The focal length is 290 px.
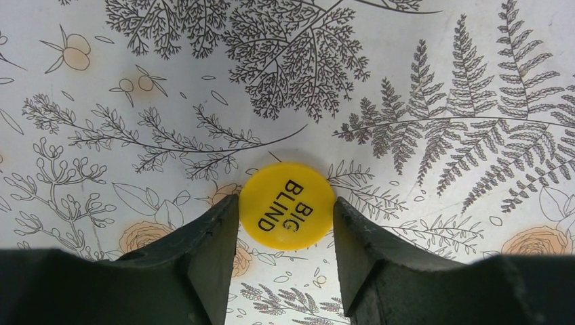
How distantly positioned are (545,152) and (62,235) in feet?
0.846

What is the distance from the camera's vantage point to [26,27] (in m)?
0.121

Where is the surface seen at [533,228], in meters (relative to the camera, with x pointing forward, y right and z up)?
(0.158, 0.135, -0.035)

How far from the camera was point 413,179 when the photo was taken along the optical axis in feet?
0.483

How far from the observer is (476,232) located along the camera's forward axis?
159mm

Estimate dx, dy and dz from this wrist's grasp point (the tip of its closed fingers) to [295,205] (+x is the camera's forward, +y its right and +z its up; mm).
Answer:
(-3, 6, -1)

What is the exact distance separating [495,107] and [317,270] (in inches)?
4.86

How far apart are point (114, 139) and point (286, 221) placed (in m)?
0.093

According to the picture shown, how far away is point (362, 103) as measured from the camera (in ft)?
0.436

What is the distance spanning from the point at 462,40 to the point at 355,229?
0.094 metres

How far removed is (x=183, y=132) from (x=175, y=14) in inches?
1.98

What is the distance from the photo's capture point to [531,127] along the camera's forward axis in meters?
0.137

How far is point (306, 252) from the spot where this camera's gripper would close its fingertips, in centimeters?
3.6

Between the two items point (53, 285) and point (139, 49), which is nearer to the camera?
point (53, 285)

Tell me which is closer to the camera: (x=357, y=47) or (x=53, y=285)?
(x=53, y=285)

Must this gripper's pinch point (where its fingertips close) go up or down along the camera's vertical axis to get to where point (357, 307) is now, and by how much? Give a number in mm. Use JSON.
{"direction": "down", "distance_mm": 28}

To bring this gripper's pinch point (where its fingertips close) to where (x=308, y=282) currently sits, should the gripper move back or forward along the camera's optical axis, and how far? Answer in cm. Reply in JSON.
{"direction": "forward", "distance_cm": 2.4}

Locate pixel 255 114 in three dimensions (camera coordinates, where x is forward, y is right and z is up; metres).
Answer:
(0.135, -0.016, 0.024)

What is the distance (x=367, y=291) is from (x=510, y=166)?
4.42 inches

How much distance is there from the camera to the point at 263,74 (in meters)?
0.128

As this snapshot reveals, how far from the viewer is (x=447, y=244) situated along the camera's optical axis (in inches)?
6.39

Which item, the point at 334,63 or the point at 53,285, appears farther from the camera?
the point at 334,63

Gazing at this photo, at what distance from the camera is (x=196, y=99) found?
0.434 ft

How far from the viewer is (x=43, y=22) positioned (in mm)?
121

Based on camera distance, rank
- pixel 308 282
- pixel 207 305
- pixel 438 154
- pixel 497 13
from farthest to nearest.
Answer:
pixel 308 282
pixel 438 154
pixel 497 13
pixel 207 305

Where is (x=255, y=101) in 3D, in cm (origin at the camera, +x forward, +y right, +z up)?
(13.3, -1.5, 2.9)

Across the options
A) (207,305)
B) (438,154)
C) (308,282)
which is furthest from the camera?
(308,282)
